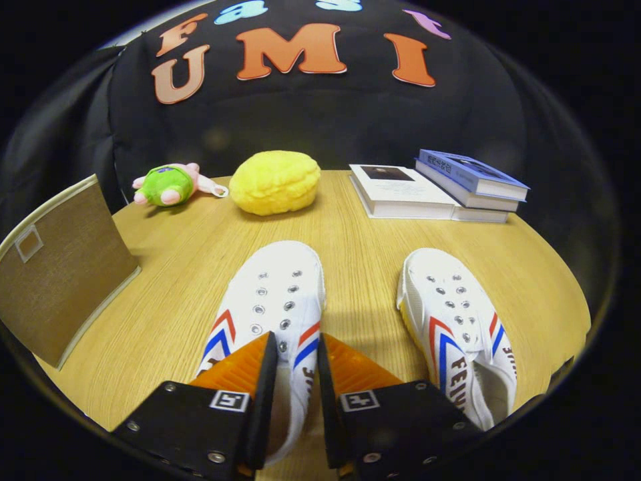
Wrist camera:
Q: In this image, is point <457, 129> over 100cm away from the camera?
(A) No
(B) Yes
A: A
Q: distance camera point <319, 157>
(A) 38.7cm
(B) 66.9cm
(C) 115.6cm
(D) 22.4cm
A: B
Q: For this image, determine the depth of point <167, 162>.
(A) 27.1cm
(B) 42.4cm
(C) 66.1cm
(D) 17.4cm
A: C
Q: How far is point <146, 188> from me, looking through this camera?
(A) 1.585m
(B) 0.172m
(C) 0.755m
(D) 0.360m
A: D
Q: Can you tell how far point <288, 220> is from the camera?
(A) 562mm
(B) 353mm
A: B
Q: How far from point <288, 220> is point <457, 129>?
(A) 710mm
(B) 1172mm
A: A
